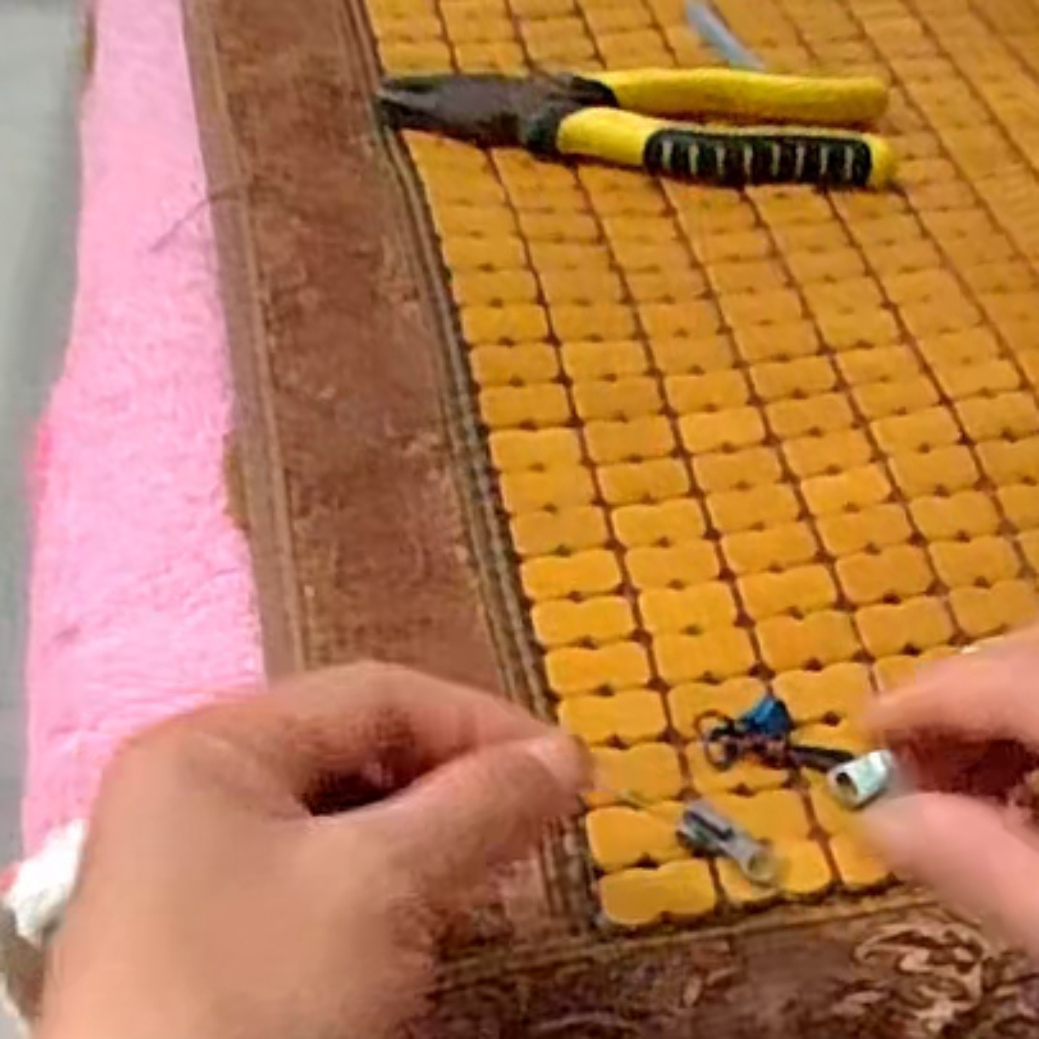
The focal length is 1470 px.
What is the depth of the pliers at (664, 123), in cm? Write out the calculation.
Opposite edges: (375, 104), (881, 117)
True size across the line of sight: about 19.2 cm
Size in pixels = sqrt((881 - 375)^2 + (117 - 104)^2) = 506 px
Depth = focal length * true size / size in pixels = 1470 * 19.2 / 506 = 55.8 cm
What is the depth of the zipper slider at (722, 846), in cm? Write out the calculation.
Opposite edges: (679, 813), (778, 876)
True size across the line of sight: about 2.8 cm
Size in pixels = sqrt((778 - 679)^2 + (876 - 813)^2) = 117 px
Depth = focal length * true size / size in pixels = 1470 * 2.8 / 117 = 35.2 cm
